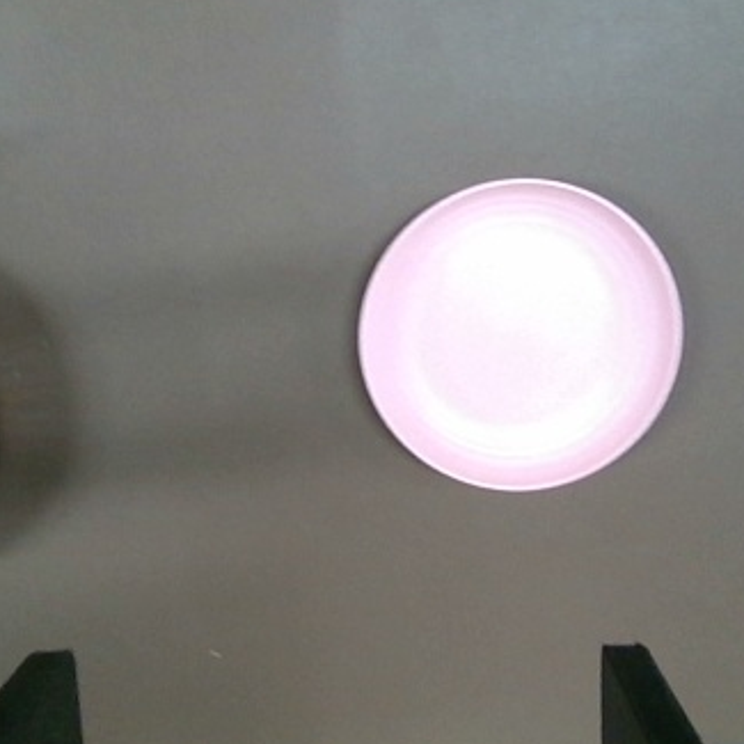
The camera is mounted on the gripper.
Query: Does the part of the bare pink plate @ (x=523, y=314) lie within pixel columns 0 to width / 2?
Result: no
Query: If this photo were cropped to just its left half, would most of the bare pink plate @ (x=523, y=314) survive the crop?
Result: no
